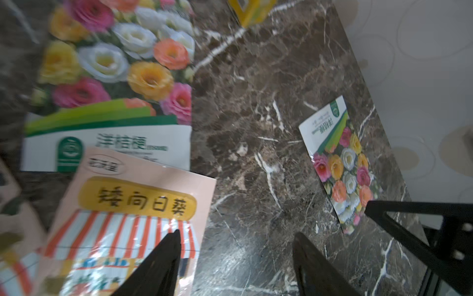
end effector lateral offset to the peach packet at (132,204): Left: 8 centimeters.
